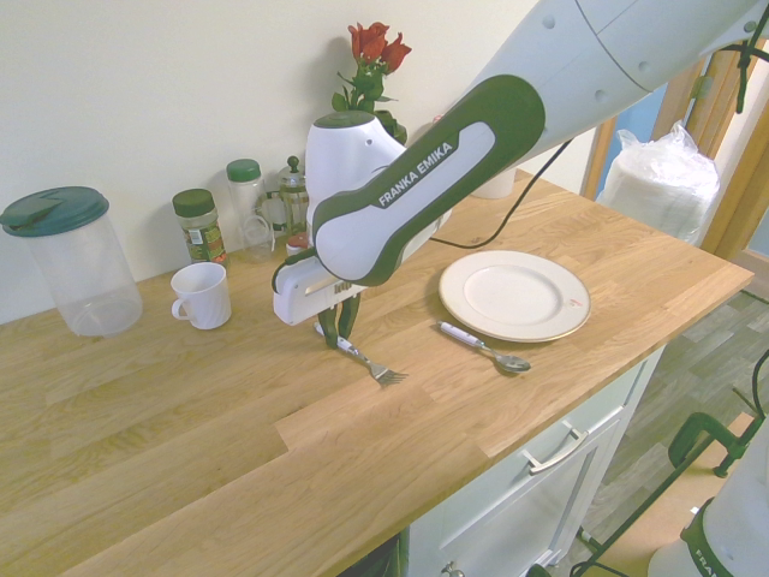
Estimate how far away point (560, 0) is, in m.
0.326
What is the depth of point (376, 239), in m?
0.426
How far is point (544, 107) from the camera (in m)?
0.337
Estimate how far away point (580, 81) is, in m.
0.329
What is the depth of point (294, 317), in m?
0.609
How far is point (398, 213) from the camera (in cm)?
40.7
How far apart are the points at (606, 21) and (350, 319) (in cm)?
50.0
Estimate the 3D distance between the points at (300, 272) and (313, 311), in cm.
6.8
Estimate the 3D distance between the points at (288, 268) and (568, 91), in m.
0.366
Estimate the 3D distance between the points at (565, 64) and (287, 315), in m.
0.414
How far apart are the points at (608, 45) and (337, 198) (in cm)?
24.4
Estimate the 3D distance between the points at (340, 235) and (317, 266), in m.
0.168
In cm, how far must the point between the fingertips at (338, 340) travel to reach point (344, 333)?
1.5
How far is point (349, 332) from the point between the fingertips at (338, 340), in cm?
2.5
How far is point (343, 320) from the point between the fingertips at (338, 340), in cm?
3.7
